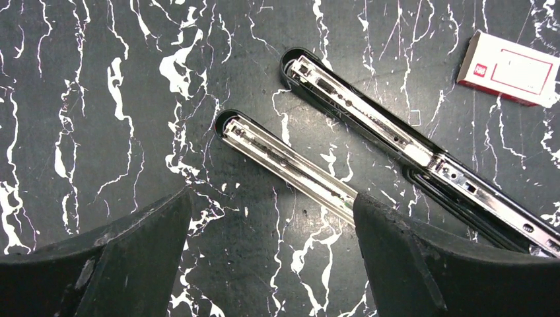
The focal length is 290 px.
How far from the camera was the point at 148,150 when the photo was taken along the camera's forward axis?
246 millimetres

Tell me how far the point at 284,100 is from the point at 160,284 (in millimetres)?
174

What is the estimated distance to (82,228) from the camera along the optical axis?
0.252 m

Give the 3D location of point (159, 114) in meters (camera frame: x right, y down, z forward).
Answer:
(-0.099, -0.040, 0.244)

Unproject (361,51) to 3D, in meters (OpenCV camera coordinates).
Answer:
(0.073, -0.091, 0.238)

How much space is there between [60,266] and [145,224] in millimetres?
38

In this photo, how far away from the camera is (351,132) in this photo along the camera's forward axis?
9.57 inches

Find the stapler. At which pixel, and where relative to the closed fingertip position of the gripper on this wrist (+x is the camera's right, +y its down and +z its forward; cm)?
(376,119), offset (8.0, -5.0, 6.8)

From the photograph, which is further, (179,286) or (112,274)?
(179,286)

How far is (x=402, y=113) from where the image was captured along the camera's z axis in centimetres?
24.1

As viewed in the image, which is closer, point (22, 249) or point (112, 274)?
point (112, 274)

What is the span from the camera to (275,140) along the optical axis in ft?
0.724

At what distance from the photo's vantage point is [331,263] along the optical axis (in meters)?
0.252

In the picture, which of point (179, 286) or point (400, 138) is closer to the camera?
point (400, 138)

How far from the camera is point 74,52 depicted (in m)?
0.241

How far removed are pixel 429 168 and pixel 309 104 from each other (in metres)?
0.107

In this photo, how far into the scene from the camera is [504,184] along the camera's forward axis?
244 mm

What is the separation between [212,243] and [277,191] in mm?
73
